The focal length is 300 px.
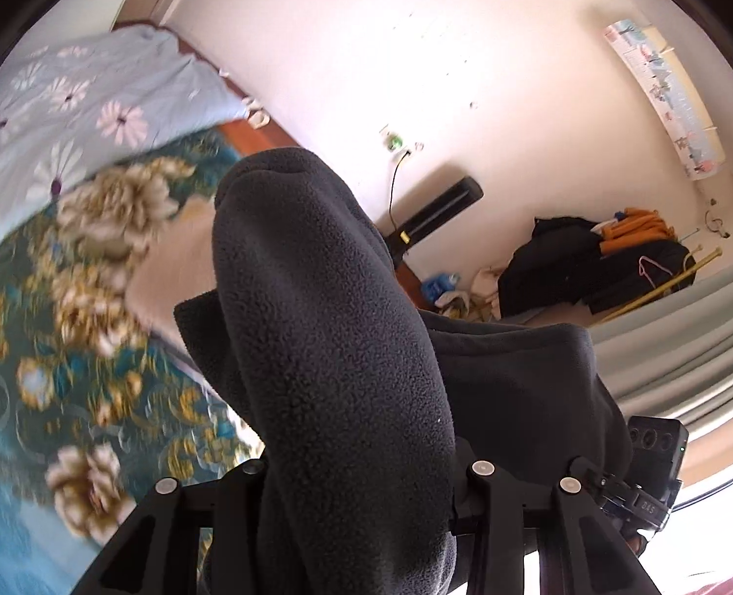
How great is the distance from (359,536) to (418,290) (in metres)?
1.943

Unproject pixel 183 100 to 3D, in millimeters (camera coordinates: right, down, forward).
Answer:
(-505, -573, 597)

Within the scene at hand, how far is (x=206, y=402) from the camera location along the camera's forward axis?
0.442 metres

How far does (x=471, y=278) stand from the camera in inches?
74.49

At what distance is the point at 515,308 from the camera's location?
4.976 feet

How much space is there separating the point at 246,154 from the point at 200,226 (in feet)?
1.050

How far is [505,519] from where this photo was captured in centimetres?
5.1

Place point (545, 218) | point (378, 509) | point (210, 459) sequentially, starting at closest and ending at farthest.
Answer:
point (378, 509)
point (210, 459)
point (545, 218)

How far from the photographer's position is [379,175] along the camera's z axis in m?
1.792

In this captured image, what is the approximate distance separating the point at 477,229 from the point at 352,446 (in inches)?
72.70

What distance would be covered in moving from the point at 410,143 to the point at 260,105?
3.703 feet

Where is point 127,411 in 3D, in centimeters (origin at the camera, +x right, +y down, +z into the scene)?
(-38.0, 17.1, 33.9)

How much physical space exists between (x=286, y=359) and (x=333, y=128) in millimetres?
1999

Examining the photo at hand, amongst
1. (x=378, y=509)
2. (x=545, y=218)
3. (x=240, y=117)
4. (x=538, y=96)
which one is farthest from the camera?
(x=545, y=218)

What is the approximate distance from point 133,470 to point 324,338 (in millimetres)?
484

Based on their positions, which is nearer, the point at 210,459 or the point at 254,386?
the point at 254,386

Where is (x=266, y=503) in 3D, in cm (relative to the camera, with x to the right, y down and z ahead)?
(-2.7, 5.5, 6.4)

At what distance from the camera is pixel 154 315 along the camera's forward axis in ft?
1.449

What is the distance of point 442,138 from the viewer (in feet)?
5.008

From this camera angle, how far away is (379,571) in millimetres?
51

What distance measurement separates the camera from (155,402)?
1.246 ft

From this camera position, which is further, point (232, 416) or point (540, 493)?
point (232, 416)

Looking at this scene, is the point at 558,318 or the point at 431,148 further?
the point at 431,148
